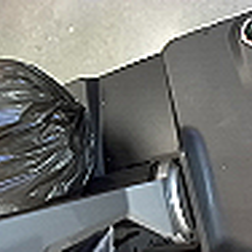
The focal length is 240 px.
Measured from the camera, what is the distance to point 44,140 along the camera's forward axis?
1.062 ft

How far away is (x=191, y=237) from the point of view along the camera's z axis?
0.345m

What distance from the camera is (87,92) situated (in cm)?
53.5

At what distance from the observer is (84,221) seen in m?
0.228

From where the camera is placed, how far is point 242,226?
33.4cm

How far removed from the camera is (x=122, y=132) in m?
0.490

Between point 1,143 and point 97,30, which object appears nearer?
point 1,143

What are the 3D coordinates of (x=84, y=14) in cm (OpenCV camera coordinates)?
(-15.2, -41.7, 93.3)

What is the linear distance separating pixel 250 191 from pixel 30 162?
0.992 feet

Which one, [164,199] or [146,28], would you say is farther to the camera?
[146,28]

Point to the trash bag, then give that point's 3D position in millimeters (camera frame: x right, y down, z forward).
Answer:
(6, 140), at (-139, 18, 306)

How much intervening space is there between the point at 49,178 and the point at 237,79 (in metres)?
0.312

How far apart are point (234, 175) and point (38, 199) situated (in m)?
0.272

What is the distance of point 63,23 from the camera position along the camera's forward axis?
978 millimetres

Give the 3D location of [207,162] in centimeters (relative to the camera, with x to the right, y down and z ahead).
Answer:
(12.9, 5.7, 36.8)

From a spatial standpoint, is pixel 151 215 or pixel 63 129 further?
pixel 63 129

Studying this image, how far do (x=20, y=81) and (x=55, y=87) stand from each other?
46 mm

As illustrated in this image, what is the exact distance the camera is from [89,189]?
1.213ft
